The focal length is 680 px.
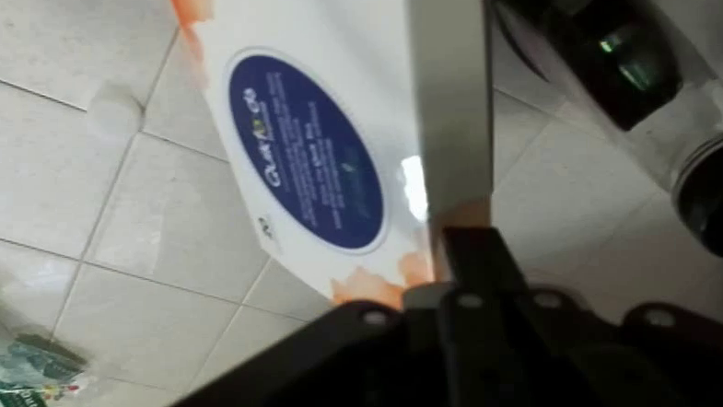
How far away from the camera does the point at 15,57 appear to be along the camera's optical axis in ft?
1.104

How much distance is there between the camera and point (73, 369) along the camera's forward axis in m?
0.479

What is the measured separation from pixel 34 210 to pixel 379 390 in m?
0.341

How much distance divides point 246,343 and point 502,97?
260 millimetres

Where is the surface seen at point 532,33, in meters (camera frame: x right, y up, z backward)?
(0.075, 0.074, -0.297)

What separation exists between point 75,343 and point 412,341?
41.6 centimetres

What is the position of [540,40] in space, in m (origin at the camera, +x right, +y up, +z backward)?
(0.078, 0.071, -0.296)

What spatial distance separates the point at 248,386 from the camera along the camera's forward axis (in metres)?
0.101

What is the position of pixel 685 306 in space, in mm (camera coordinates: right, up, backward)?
(259, -82, -547)

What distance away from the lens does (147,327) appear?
47.6 centimetres

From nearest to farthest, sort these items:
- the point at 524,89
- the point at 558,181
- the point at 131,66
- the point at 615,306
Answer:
the point at 131,66, the point at 524,89, the point at 558,181, the point at 615,306

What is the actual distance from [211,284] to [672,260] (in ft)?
1.110

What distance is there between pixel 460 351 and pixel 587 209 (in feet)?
1.263

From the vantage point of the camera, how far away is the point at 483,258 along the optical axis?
0.150 m

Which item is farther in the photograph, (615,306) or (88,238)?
(615,306)

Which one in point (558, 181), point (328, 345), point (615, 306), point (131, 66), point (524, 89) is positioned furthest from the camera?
point (615, 306)

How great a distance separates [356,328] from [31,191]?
13.13 inches

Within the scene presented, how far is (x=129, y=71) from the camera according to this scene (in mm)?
350

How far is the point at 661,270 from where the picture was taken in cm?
51.5

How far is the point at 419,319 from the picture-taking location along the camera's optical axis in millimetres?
131

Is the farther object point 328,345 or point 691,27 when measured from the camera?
point 691,27

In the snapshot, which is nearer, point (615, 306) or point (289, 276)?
point (289, 276)

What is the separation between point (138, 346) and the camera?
0.487 m
